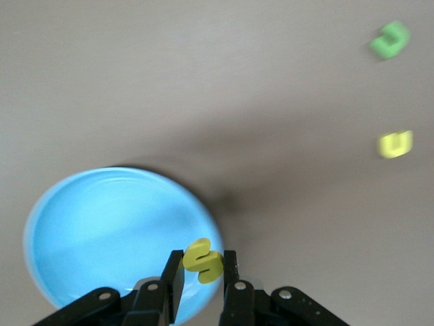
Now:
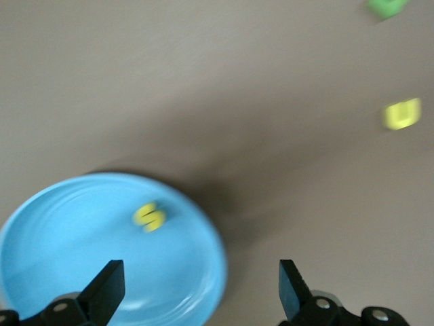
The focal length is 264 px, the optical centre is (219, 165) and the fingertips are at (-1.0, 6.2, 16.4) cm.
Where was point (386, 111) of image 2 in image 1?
[381, 140]
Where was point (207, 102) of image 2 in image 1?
[221, 117]
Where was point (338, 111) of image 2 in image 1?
[337, 136]
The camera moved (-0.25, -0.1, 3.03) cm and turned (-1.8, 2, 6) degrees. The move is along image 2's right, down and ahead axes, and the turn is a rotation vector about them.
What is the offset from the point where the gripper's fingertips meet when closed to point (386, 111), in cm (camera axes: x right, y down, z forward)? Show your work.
Same point in image 1: (381, 140)
Lens distortion: small
Corrected for the turn = (381, 140) rotated by (1.8, -2, -6) degrees = (365, 116)
Disparity in x = 365 - 386 = -21 px
Pixels from centre = 365 - 219 = 146 px
Depth = (focal length * move right - pixels from centre * move ahead) / disparity = (264 * (-0.25) - 146 * 3.03) / (-21) = (-66 - 442.38) / (-21) = -508.38 / (-21) = 24.2 cm
Right of the camera: about 15.6 cm
Down from the camera: about -5.0 cm
Offset = (right, down, depth) - fingertips = (15.6, -5.0, 24.2) - (-1.0, 6.2, 16.4) = (16.6, -11.2, 7.8) cm
Between the fingers? no
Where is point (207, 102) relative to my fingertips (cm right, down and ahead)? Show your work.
Same point in image 1: (221, 117)
Lens distortion: small
Corrected for the turn = (221, 117) rotated by (1.8, -2, -6) degrees = (206, 109)
Disparity in y = 109 - 102 = 7 px, too small to triangulate
Depth by eye: about 22.6 cm
Right of the camera = (x - centre x) * depth / focal length = (207 - 219) * 22.6 / 264 = -1.0 cm
Down from the camera = (y - centre y) * depth / focal length = (102 - 165) * 22.6 / 264 = -5.4 cm
Offset = (right, down, depth) - fingertips = (-1.0, -5.4, 22.6) - (-1.0, 6.2, 16.4) = (0.0, -11.6, 6.2) cm
Between the fingers? no
